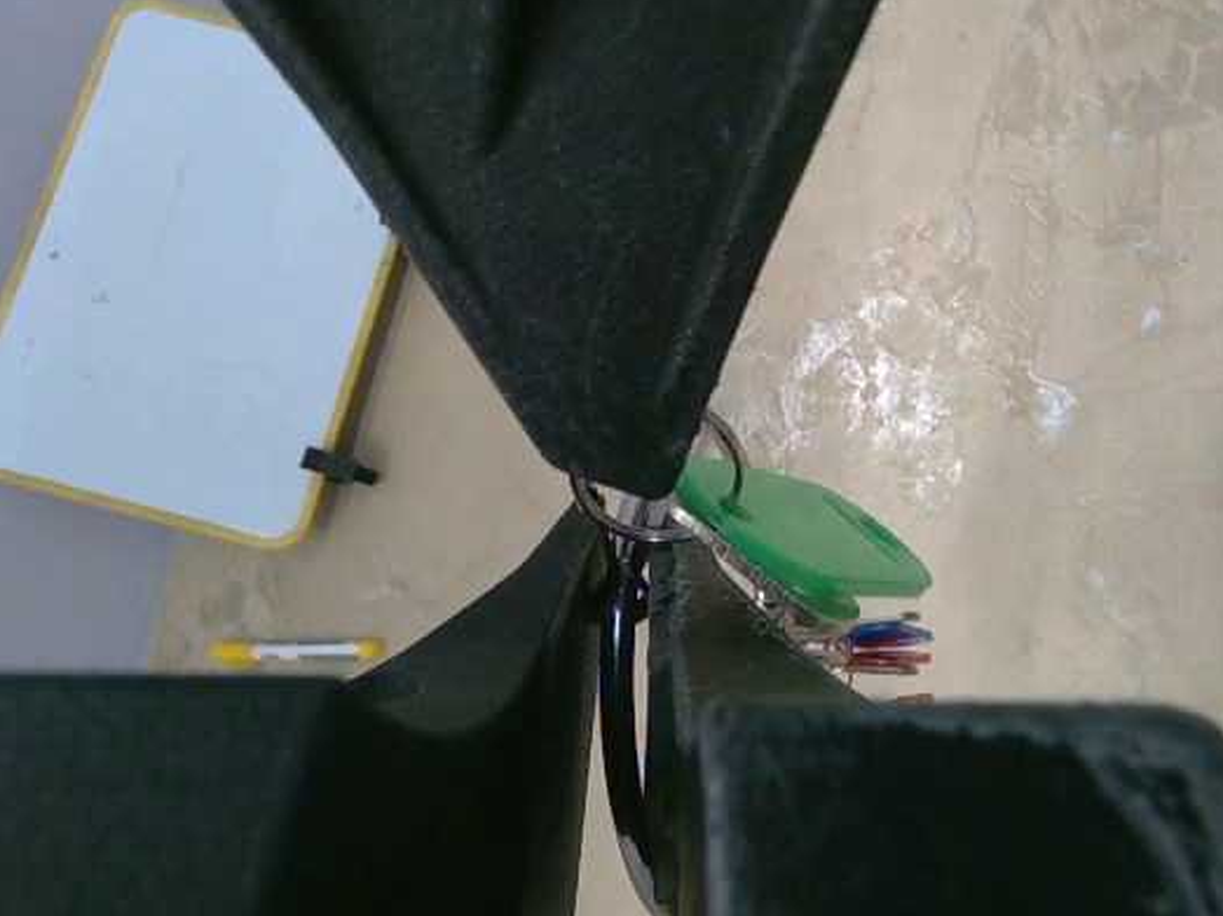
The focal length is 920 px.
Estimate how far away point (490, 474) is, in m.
0.484
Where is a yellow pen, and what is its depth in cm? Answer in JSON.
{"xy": [298, 654], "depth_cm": 51.4}
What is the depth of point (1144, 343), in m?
0.331
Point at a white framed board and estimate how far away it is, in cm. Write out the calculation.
Location: (158, 333)
Opposite edges: (30, 227), (381, 320)
Size in pixels = √((381 - 30)² + (320 - 227)²) = 363 px
True size ≈ 21.6 cm
Depth = focal length · true size / size in pixels = 920 · 21.6 / 363 = 54.7 cm
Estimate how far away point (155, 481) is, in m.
0.512
